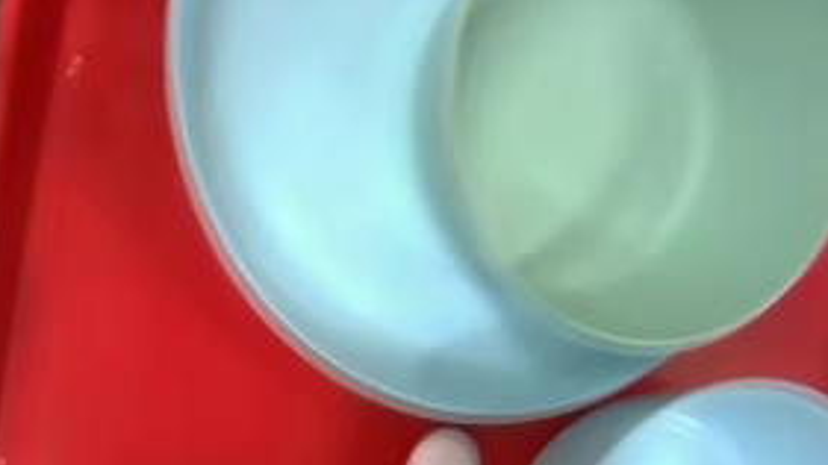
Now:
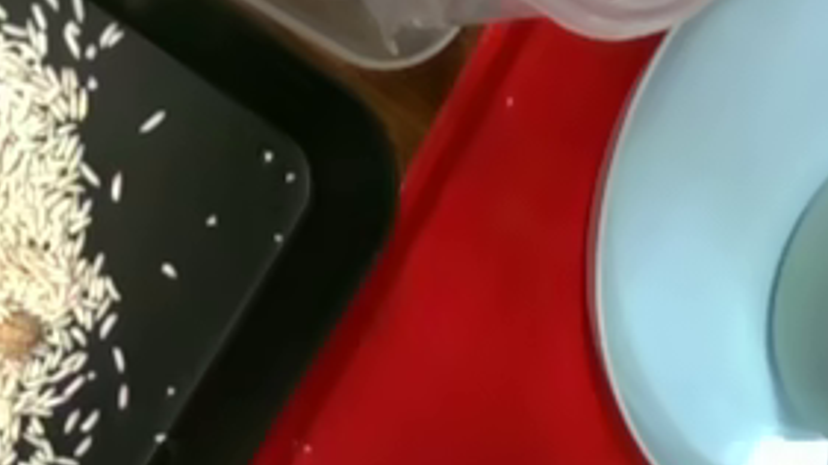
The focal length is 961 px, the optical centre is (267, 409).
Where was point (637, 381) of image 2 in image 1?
[315, 294]
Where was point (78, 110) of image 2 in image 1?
out of view
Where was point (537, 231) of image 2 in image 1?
[156, 178]
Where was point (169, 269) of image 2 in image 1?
out of view
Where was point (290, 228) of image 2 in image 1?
out of view
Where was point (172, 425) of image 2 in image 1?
out of view
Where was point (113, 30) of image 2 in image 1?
out of view
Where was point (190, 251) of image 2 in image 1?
out of view
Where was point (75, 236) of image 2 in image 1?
out of view
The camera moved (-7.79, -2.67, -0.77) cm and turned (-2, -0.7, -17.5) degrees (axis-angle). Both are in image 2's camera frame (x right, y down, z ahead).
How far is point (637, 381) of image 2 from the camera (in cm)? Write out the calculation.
In image 1: (315, 294)
Lens distortion: small
With the camera's turn undone = (315, 294) rotated by (2, 0.7, 17.5) degrees = (364, 282)
Disparity in x = 364 − 637 = -273 px
Pixels from centre = 364 − 267 = 97 px
Depth = (focal length × move right − pixels from centre × move ahead) ÷ disparity = (961 × (-7.79) − 97 × (-0.77)) ÷ (-273) = (-7486.19 − (-74.69)) ÷ (-273) = -7411.5 ÷ (-273) = 27.1 cm
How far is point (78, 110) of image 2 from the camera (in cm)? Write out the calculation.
In image 1: out of view, so can't triangulate
Depth by eye ≈ 22.8 cm
